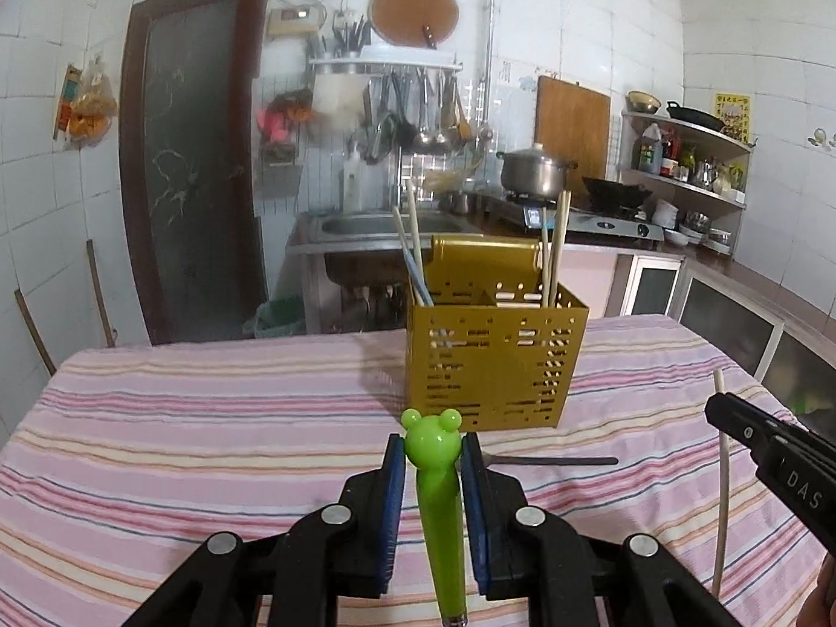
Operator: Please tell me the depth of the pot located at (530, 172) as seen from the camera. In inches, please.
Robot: It's roughly 46in from the lens.
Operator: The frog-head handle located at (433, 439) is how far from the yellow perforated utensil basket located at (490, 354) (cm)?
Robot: Just about 21cm.
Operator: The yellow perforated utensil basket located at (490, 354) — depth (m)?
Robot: The camera is 0.31m from the yellow perforated utensil basket located at (490, 354).
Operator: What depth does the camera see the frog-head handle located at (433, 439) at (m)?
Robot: About 0.11m.
